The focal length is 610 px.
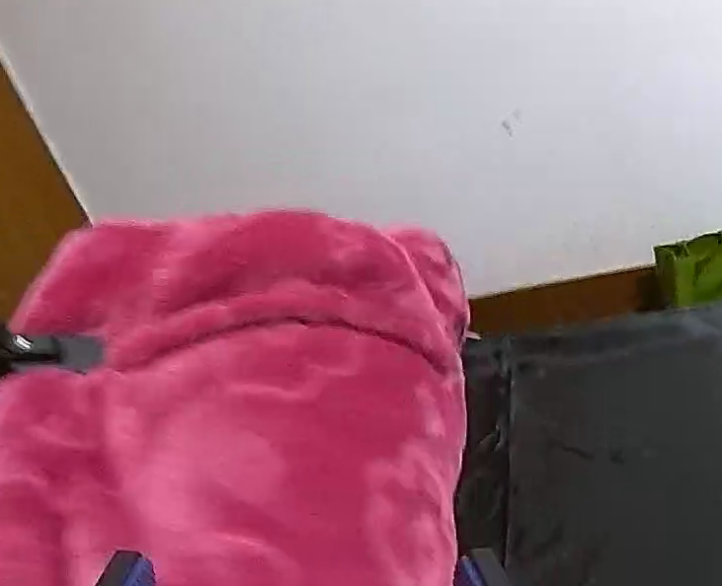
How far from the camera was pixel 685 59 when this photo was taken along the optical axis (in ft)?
4.00

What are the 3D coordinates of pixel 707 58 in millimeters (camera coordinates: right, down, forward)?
(823, -585, 1206)

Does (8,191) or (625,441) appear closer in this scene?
(625,441)

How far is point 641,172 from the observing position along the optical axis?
137.5cm

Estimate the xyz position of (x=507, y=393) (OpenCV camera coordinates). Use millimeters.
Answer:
(105, 69, 423)

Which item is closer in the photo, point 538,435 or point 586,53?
point 538,435

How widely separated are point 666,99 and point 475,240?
61.3cm

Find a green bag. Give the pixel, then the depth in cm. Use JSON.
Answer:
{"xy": [710, 265], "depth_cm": 130.2}

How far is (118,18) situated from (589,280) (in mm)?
1346

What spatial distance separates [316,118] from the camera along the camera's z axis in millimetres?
1408

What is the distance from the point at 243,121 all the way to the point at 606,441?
49.72 inches

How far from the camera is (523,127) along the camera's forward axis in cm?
137.0

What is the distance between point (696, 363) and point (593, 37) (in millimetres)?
1122

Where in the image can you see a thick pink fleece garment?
(256, 477)

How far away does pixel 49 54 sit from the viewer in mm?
1332

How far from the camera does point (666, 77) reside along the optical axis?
124.9cm

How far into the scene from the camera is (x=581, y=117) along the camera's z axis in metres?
1.34

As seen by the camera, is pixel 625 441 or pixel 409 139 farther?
pixel 409 139

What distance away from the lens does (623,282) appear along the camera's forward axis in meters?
1.52
